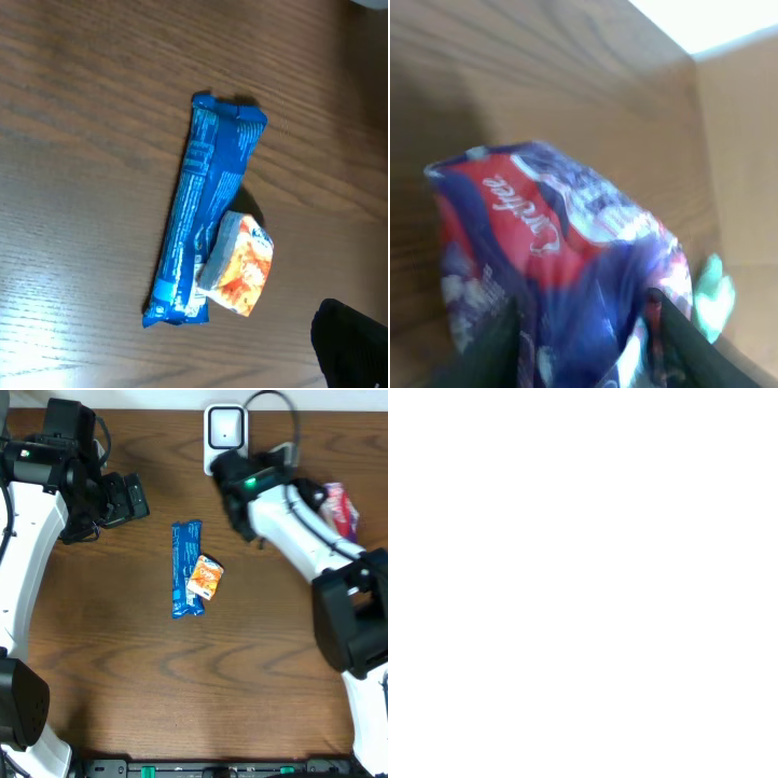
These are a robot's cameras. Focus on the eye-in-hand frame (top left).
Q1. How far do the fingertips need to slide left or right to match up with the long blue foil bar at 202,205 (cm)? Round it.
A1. right: 5

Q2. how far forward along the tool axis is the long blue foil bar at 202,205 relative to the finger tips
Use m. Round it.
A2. 0.18

